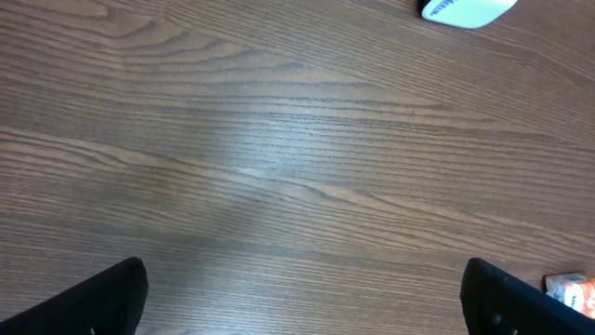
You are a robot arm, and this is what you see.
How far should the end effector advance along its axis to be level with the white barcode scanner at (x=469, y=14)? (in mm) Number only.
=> 300
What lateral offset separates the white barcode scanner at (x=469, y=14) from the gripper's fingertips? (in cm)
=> 18.8 right
